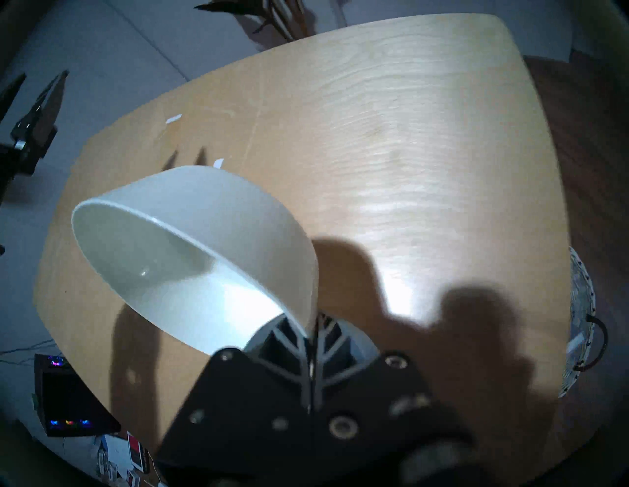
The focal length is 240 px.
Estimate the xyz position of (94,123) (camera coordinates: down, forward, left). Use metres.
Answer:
(-0.899, 1.439, 1.611)

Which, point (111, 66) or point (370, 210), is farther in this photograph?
point (111, 66)

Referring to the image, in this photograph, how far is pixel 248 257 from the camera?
0.080m

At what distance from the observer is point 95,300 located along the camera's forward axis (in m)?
0.347

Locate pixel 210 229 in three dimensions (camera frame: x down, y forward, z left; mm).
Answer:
(-5, 77, 33)

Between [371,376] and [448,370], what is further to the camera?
[448,370]

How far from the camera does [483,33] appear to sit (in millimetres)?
206

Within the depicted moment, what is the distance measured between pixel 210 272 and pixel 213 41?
1.920 meters

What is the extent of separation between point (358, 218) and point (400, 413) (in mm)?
166

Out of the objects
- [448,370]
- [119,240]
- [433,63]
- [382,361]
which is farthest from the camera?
[433,63]

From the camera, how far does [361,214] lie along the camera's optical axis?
206 millimetres

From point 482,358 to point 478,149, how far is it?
0.531 ft

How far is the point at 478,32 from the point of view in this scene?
0.687 ft

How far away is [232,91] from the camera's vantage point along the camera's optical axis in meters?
0.349

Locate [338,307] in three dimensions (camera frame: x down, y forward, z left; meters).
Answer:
(0.051, 0.192, -0.022)

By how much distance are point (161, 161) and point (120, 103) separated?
203.6 centimetres

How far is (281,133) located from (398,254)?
19.6 centimetres

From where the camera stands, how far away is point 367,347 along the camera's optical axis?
8.2 centimetres

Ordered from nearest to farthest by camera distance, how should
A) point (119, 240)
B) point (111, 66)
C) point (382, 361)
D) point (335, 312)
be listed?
point (382, 361), point (119, 240), point (335, 312), point (111, 66)

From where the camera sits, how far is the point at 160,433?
0.225m

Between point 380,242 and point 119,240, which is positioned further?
point 380,242

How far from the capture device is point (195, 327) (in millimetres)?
163
